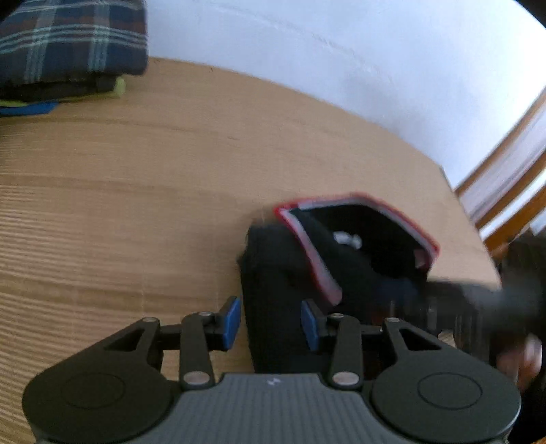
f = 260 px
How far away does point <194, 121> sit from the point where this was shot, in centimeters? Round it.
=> Roughly 34 cm from the viewpoint.
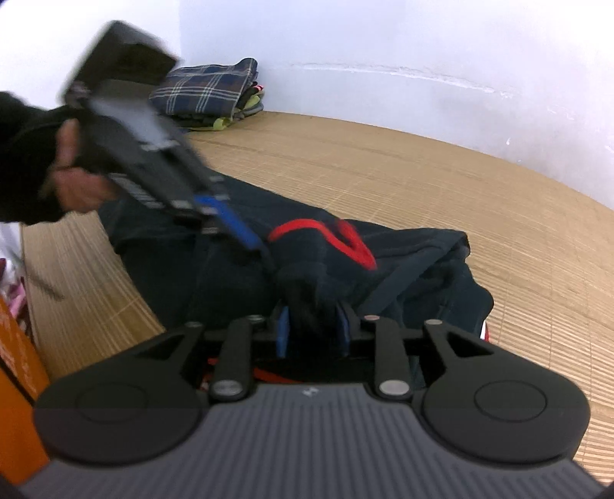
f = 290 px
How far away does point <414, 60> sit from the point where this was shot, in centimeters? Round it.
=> Roughly 54 cm from the viewpoint.
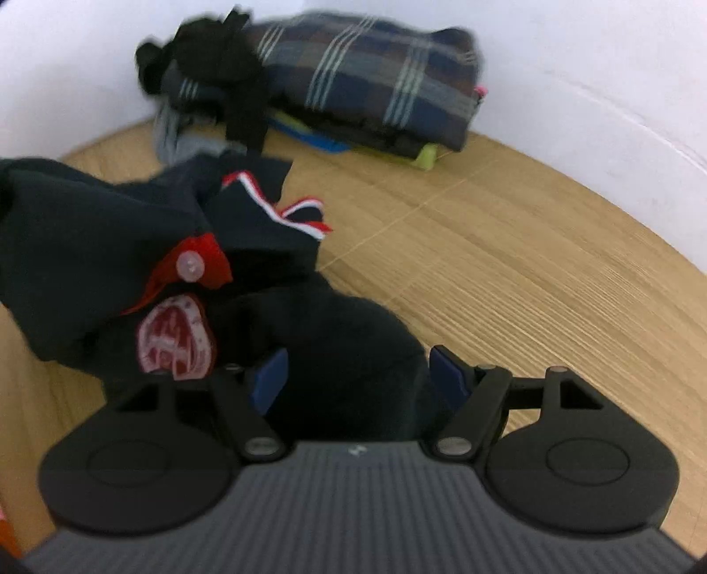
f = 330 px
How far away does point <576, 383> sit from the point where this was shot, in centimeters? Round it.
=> Roughly 8 cm from the viewpoint.
